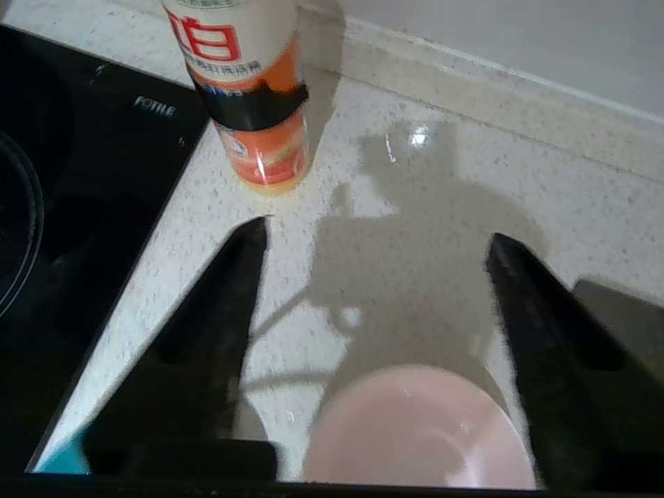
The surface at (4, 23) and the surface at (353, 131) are 0.301 m apart.
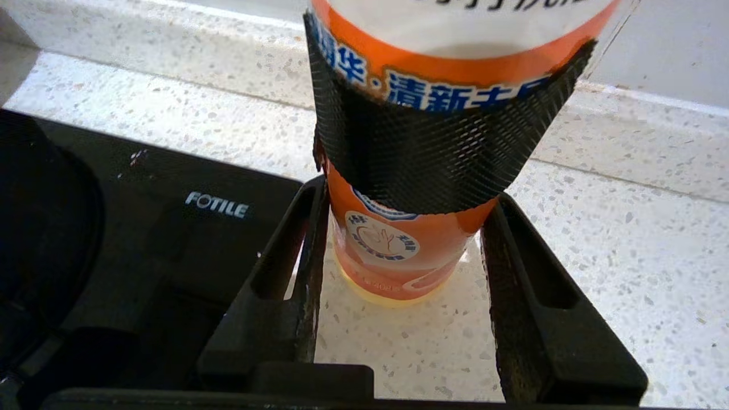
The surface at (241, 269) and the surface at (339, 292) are 0.046 m apart.
